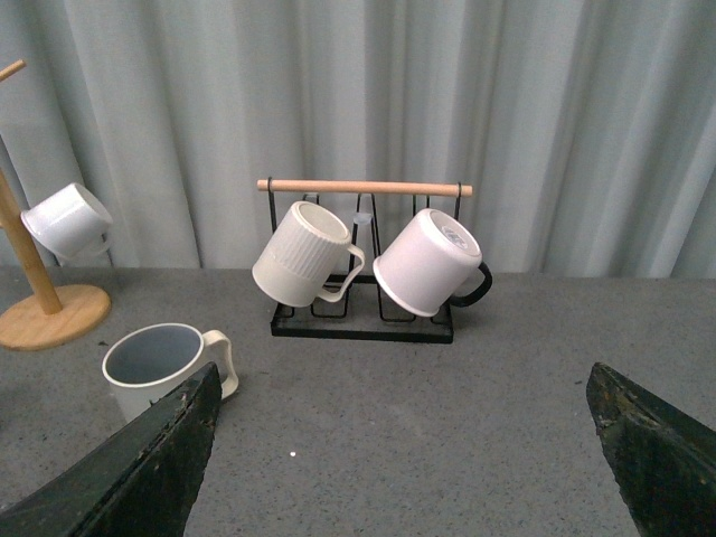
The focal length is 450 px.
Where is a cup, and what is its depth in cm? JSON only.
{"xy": [297, 262], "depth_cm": 48.1}
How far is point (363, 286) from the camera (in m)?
0.651
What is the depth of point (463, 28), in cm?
53.0
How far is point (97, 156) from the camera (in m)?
0.622
